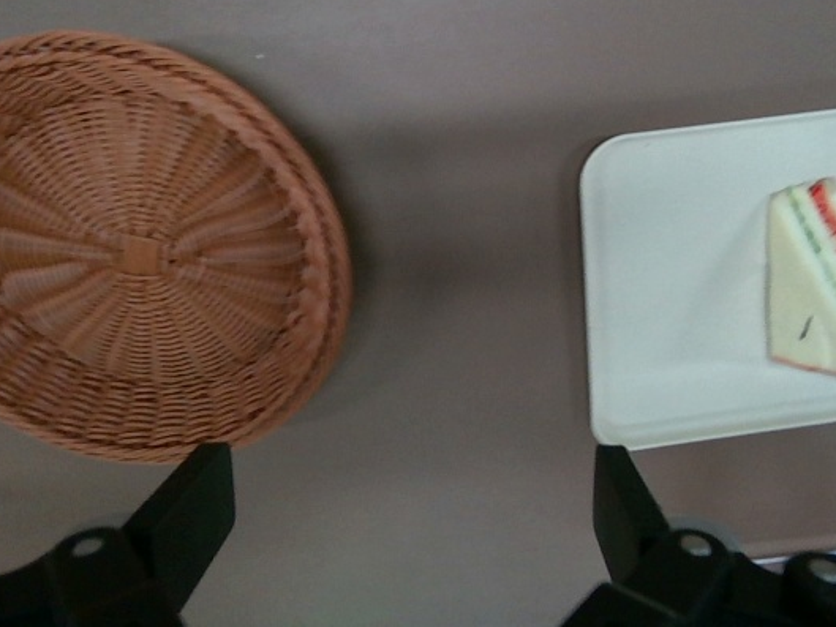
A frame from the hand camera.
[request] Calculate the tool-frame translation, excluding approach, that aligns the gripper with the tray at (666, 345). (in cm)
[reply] right: 17.7 and down: 7.3
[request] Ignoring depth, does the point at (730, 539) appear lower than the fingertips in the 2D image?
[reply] yes
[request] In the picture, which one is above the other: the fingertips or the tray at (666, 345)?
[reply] the tray at (666, 345)
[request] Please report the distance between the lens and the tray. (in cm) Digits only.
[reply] 49.3
